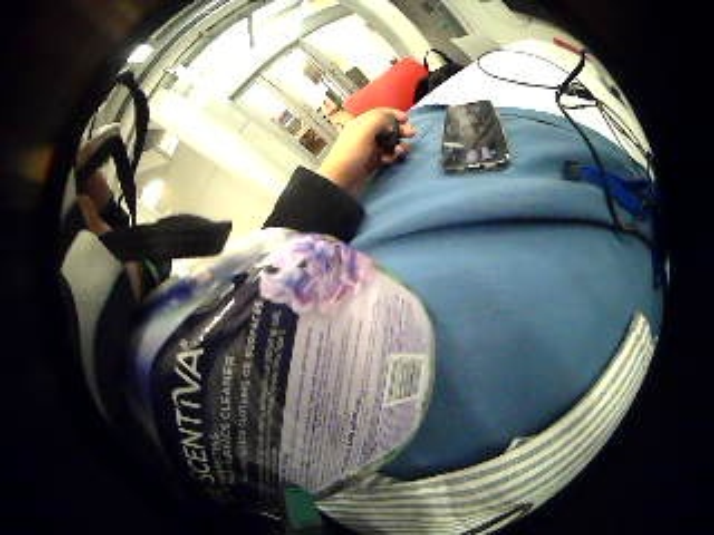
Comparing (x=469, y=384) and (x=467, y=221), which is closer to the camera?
(x=469, y=384)

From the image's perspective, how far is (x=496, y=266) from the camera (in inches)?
3.36

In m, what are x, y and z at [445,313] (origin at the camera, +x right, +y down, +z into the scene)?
(0.051, 0.034, 0.094)

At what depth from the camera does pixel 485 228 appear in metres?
0.10

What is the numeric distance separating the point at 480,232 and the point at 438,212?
3.7 centimetres

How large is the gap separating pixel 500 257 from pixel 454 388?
0.08m

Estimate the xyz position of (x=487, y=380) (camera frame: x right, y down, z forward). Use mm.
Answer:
(64, 63, 60)

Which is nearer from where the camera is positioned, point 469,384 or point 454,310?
point 469,384

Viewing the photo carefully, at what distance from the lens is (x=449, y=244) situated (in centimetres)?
11.4

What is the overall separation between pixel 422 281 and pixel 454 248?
0.03 metres

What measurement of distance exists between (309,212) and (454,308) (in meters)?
0.15

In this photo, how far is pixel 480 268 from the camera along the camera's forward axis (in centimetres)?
9.2

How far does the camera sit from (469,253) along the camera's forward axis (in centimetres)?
10.1

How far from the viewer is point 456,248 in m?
0.11

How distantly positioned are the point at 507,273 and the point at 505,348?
1.70 inches

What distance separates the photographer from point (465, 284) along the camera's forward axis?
9.4cm

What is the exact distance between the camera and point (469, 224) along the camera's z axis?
0.356 feet

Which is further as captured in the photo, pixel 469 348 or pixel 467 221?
pixel 467 221

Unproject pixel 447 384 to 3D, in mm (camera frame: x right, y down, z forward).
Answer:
(47, 70, 72)

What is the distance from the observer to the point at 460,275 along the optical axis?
0.323 ft

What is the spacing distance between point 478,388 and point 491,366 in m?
0.01
